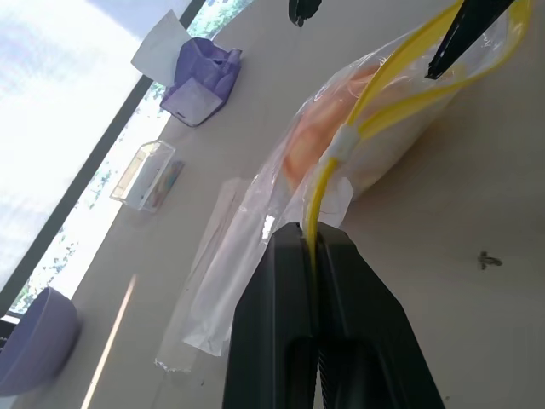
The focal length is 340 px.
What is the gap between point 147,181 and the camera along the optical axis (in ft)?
1.586

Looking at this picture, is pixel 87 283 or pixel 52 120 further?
pixel 52 120

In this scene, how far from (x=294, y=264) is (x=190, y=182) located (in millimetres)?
376

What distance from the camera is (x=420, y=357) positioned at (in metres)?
0.058

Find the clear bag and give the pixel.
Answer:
[255,246]

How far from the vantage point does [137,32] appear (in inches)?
33.13

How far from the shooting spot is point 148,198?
46.3 cm

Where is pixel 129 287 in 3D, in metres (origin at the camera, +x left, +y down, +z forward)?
(0.170, 0.094, 0.400)

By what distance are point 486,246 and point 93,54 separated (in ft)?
2.989

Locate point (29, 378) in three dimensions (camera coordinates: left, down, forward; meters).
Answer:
(0.282, 0.198, 0.389)

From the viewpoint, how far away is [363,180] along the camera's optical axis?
0.171 m

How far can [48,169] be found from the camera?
74.7cm

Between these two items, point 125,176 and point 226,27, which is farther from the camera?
point 226,27

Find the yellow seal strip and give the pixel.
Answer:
(318, 189)

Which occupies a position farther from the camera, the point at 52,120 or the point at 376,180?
the point at 52,120

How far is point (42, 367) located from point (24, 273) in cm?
41.6

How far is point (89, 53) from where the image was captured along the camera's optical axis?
0.782 meters

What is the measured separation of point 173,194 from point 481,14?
407 mm

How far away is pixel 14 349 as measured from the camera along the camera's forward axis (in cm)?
44.8
